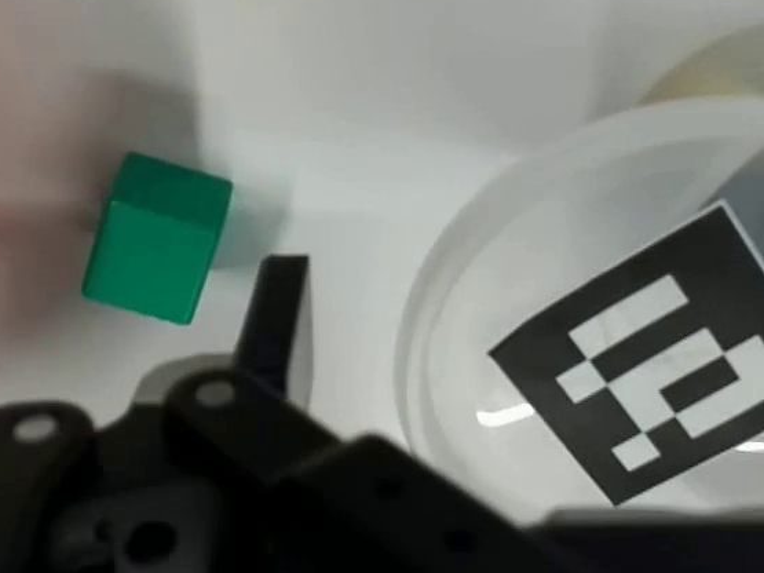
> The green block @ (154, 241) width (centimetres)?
Best guess: 2.9 centimetres.
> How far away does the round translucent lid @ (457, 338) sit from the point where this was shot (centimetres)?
Close to 21.9 centimetres.
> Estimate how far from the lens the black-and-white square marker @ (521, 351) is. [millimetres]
It's about 219 millimetres away.
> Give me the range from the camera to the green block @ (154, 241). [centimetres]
24.9 centimetres, roughly.
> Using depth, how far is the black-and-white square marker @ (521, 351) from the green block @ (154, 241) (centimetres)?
Roughly 9.4 centimetres.
